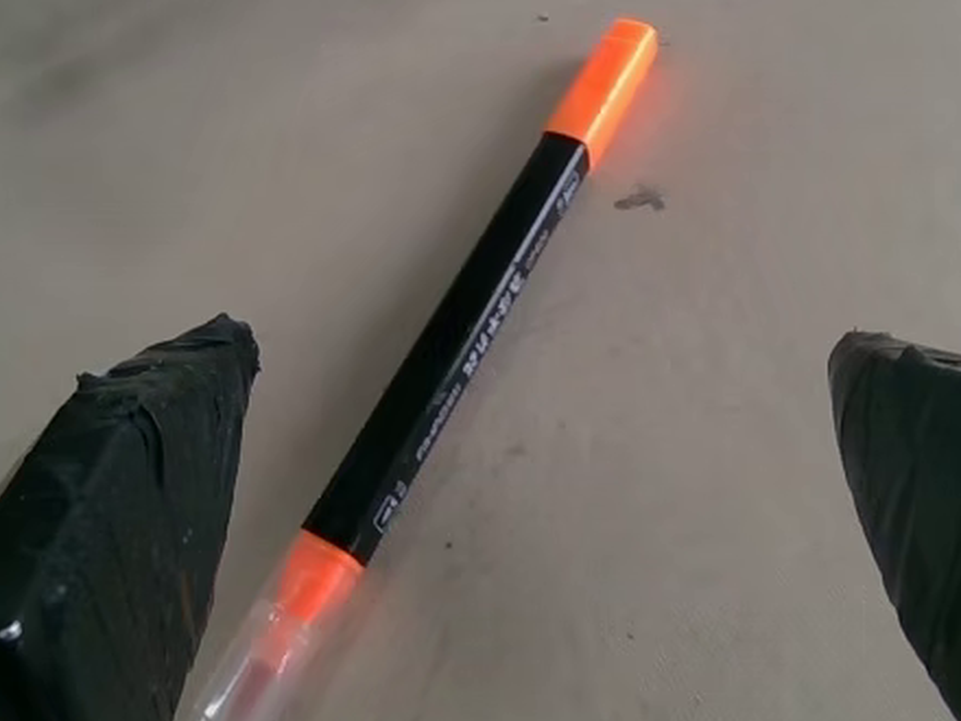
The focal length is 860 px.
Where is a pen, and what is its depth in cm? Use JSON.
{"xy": [254, 687], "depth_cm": 12.9}
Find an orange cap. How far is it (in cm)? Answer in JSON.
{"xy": [588, 114], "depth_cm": 16.3}
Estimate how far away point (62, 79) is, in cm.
20.6
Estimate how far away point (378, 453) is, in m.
0.134
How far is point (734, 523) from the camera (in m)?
0.130
